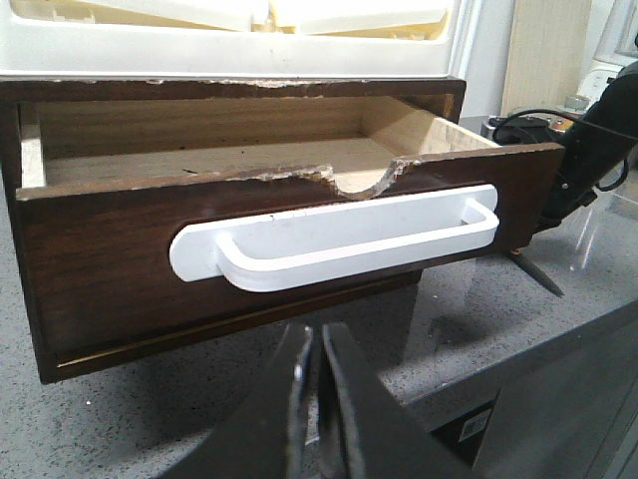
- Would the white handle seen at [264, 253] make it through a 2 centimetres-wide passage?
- no
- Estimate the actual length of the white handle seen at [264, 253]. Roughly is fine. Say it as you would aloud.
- eighteen centimetres
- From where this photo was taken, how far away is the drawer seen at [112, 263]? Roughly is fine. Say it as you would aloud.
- twenty-two centimetres
